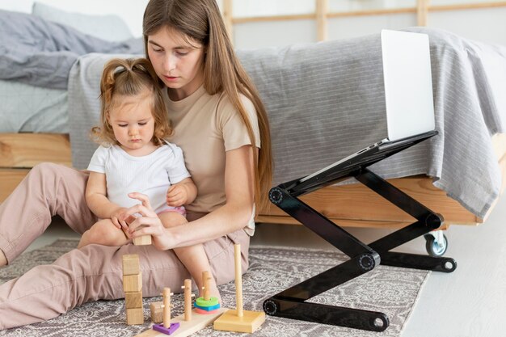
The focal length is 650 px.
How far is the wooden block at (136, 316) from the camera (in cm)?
136.6
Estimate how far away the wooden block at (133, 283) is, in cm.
133.6
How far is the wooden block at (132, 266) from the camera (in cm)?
131.4
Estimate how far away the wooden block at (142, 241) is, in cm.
130.7
